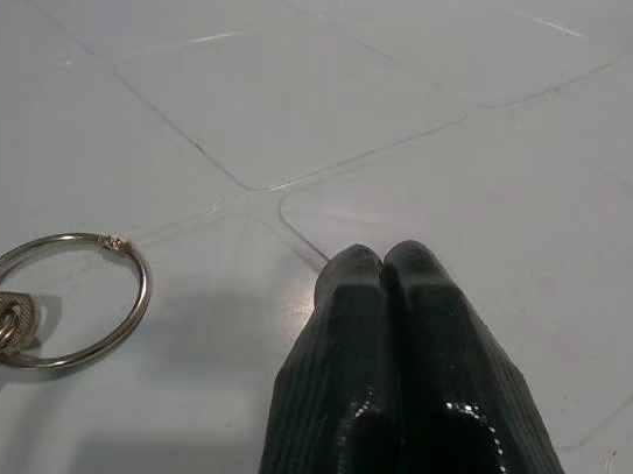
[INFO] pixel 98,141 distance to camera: 16.1 centimetres
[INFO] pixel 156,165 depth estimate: 15.4 centimetres
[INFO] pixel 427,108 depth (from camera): 18.9 centimetres
